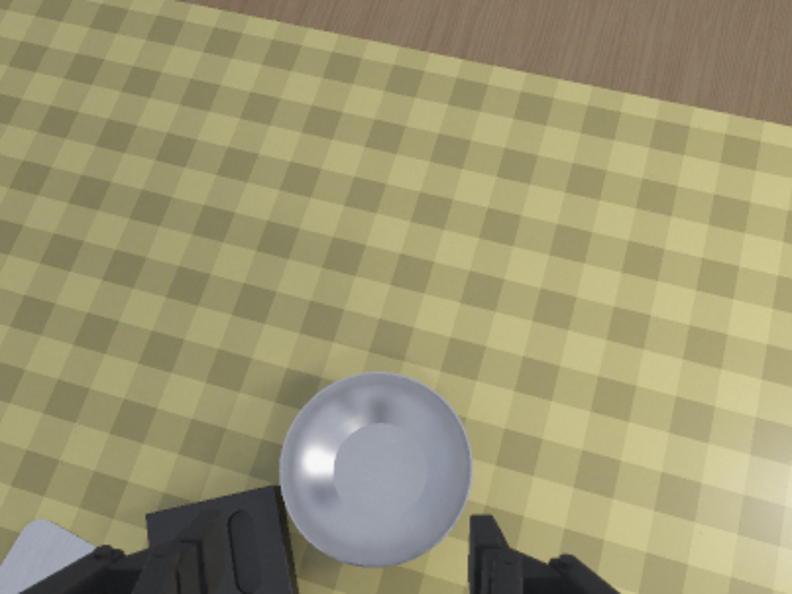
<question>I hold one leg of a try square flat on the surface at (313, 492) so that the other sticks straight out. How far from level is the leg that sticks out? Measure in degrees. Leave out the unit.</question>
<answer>52</answer>
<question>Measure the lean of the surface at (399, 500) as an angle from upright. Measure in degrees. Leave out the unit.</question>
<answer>89</answer>
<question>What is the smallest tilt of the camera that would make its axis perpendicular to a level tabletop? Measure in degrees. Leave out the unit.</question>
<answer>22</answer>
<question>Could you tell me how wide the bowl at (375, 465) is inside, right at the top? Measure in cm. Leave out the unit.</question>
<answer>10</answer>
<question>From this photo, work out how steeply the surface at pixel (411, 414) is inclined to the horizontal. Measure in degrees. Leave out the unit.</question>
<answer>36</answer>
